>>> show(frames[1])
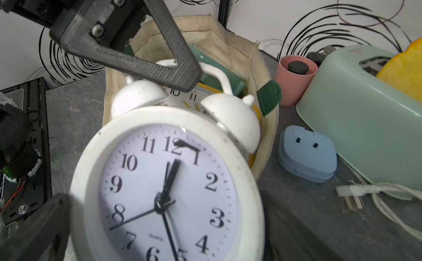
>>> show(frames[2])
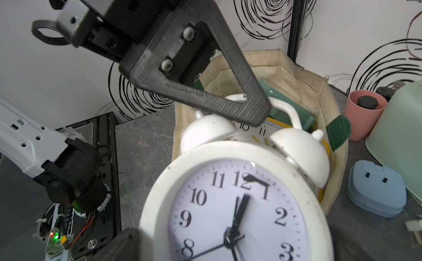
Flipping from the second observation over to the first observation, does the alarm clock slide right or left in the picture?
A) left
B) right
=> A)
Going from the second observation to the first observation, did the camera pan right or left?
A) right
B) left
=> A)
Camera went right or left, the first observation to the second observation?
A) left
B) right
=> A)
